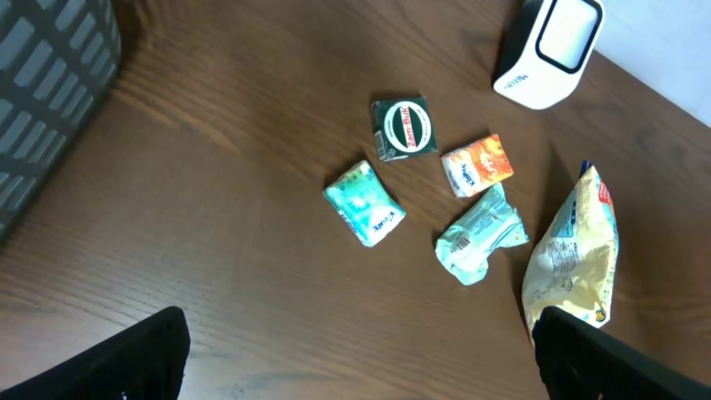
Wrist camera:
Is the gap between the fingertips and the orange packet @ (478, 167) smaller than 66 centimetres? Answer in JSON.

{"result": true}

Along the approach vector, what's the offset from the TCP to the teal packet @ (487, 229) in centimetres? Answer in JSON.

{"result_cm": 27.5}

Which way, and how far, should the hand shift sideways to be centered on the teal packet @ (487, 229) in centimetres? Answer in JSON. Use signs: + is left.

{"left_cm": -14.4}

